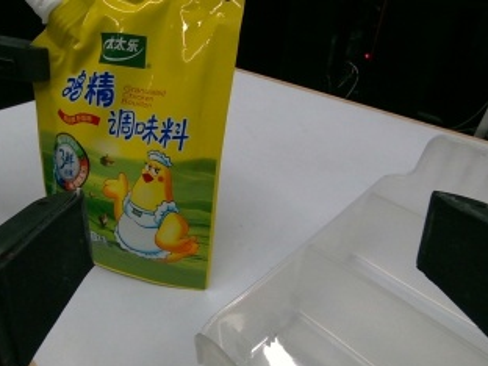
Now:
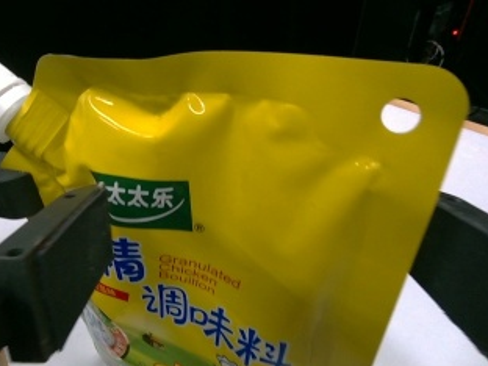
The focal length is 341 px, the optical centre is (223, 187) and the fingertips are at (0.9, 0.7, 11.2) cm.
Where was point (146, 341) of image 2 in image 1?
[102, 163]
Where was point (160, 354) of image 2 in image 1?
[110, 170]
